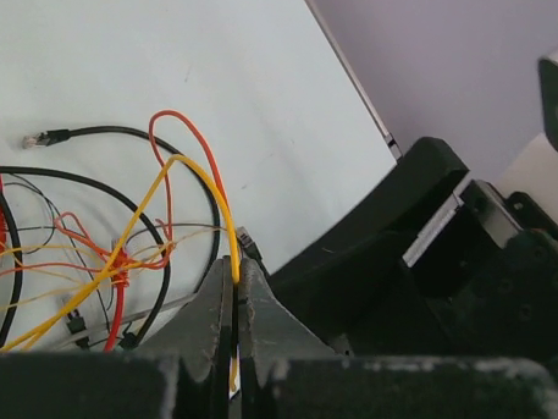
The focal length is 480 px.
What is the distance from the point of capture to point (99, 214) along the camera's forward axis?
0.431m

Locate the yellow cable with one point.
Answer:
(178, 159)

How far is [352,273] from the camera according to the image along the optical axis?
19.2 cm

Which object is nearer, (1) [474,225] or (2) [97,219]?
(1) [474,225]

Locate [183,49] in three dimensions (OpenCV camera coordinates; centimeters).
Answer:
(-10.8, -18.1, 53.3)

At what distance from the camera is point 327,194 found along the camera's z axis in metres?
0.626

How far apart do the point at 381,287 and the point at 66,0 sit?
0.430 meters

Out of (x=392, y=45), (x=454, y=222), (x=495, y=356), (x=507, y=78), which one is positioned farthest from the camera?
(x=392, y=45)

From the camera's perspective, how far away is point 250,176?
55.4 cm

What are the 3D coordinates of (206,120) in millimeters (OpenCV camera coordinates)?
(-81, -100, 531)

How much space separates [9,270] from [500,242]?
35.9 cm

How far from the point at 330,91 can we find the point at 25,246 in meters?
0.452

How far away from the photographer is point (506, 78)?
664mm

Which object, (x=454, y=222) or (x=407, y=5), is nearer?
(x=454, y=222)

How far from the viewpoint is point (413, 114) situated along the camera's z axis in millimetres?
769

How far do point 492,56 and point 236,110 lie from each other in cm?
35.9

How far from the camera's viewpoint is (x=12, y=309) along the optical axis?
0.363 meters

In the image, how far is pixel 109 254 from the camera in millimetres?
424
